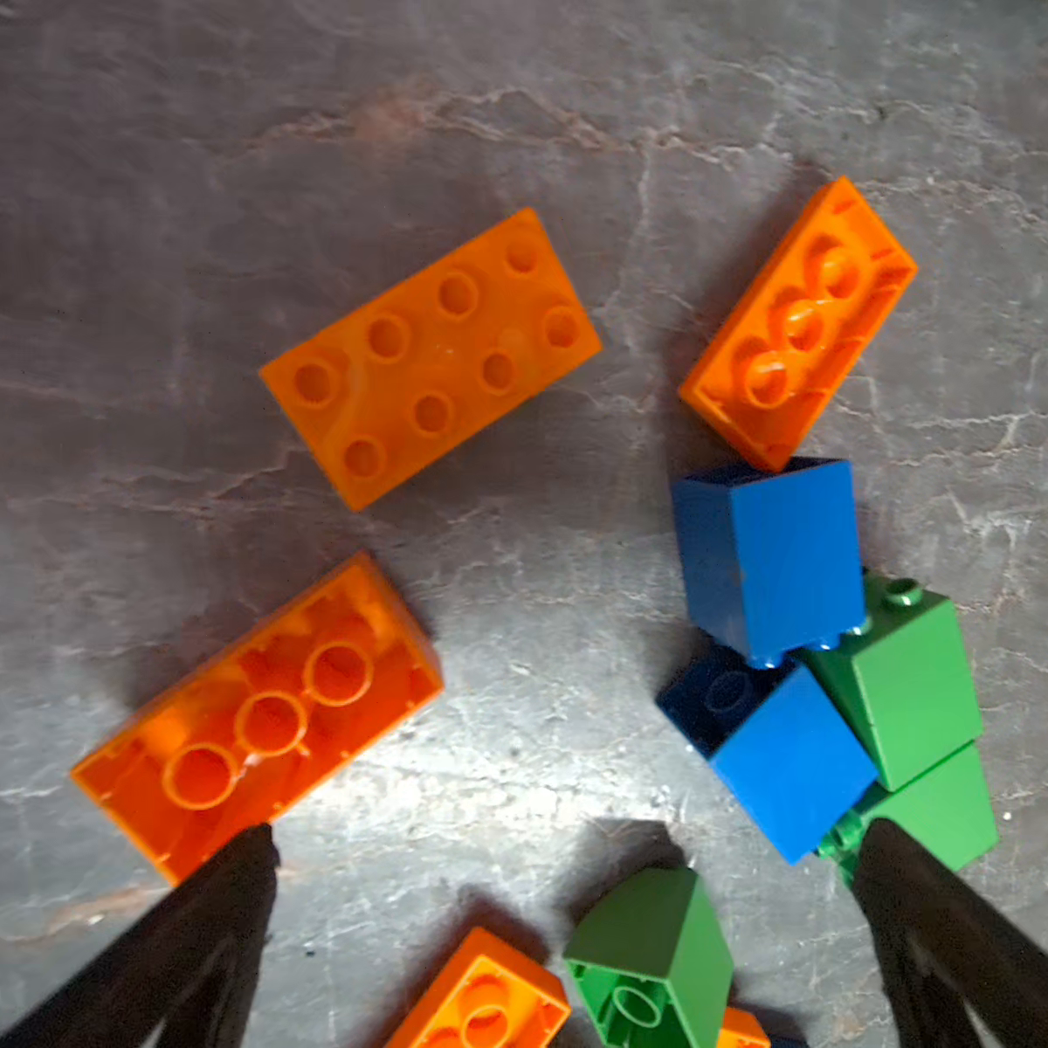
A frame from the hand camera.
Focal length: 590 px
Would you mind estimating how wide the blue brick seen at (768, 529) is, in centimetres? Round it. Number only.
4
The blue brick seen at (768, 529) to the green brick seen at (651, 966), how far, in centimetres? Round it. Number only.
10
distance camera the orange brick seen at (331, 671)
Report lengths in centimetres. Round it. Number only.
13
